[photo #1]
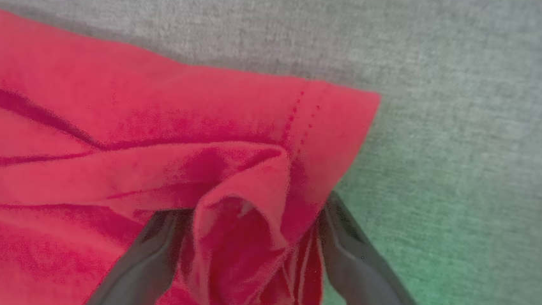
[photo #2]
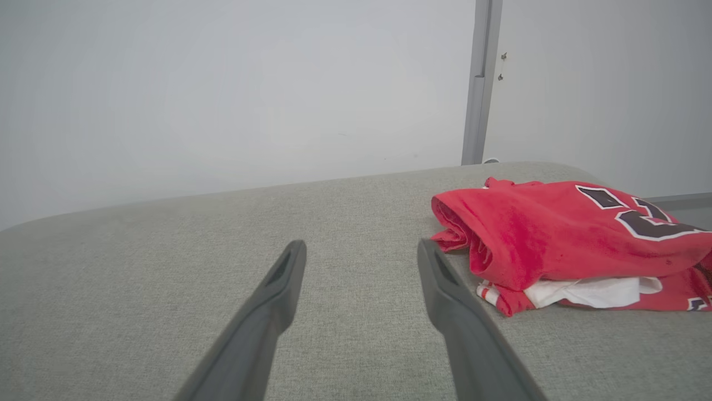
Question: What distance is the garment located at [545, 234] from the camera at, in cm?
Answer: 21 cm, roughly.

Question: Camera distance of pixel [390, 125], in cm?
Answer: Estimated at 57 cm.

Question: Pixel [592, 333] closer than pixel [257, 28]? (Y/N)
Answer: Y

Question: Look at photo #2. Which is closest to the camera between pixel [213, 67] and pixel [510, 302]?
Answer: Should be pixel [510, 302].

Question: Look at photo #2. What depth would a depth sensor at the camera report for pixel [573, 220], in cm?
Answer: I'd estimate 22 cm.

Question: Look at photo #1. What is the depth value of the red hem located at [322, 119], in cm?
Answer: About 8 cm from the camera.

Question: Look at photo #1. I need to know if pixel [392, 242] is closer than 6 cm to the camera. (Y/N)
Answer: N

